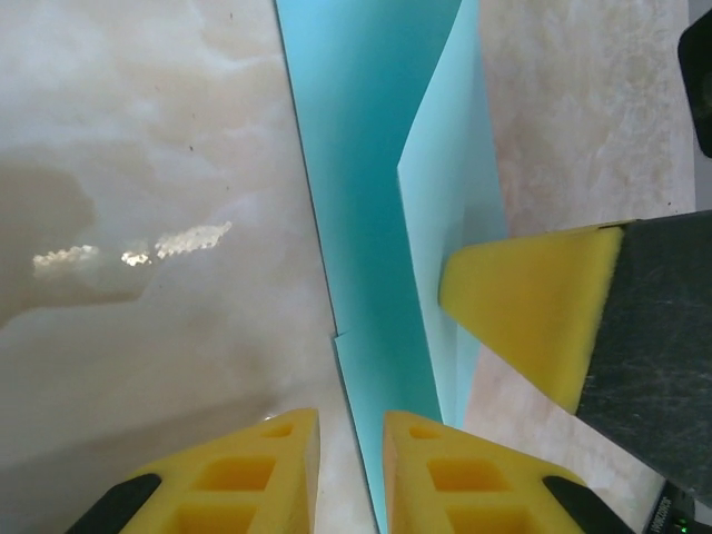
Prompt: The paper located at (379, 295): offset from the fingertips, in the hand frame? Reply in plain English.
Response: The hand-frame displacement from the fingertips to the paper located at (379, 295) is 0.6 centimetres to the right, 2.0 centimetres up and 2.3 centimetres forward.

